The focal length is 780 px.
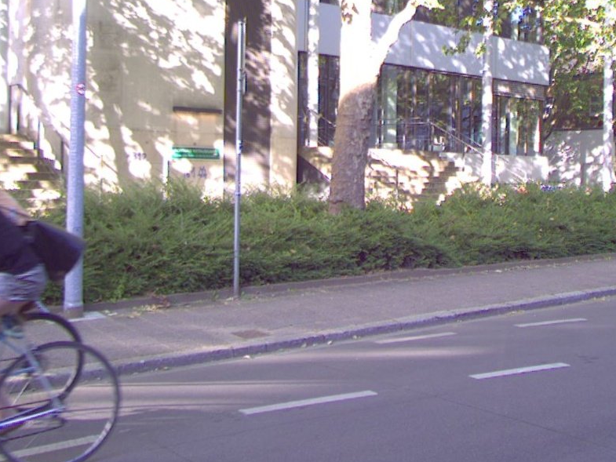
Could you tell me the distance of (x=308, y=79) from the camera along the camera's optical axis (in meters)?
21.2

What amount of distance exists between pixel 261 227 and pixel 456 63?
2162 centimetres

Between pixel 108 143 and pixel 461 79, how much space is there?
2321 cm

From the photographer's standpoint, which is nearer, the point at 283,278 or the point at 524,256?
the point at 283,278

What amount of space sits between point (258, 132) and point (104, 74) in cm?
410

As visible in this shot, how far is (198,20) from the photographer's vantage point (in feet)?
58.9

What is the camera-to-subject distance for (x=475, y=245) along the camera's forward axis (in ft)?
41.0

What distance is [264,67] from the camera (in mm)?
19146

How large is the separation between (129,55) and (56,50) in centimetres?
150

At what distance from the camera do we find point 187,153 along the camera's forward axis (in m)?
18.0

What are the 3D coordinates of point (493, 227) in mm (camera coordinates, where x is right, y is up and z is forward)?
(3068, 52, 12751)

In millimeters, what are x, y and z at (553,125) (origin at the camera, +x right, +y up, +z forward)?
(13189, 5470, 40987)

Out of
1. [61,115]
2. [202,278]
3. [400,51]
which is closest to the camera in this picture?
[202,278]

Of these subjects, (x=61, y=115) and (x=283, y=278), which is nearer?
(x=283, y=278)

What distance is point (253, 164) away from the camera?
62.7ft

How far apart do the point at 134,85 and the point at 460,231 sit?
8.30 m

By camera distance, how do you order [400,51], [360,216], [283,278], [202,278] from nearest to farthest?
1. [202,278]
2. [283,278]
3. [360,216]
4. [400,51]

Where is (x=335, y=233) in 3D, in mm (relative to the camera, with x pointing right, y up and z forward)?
(382, -27, 10822)

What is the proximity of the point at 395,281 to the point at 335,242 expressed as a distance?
0.96 meters

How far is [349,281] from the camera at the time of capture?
10508 mm

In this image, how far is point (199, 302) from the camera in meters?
9.03

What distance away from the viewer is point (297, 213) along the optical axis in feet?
35.8

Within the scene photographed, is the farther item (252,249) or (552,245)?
(552,245)
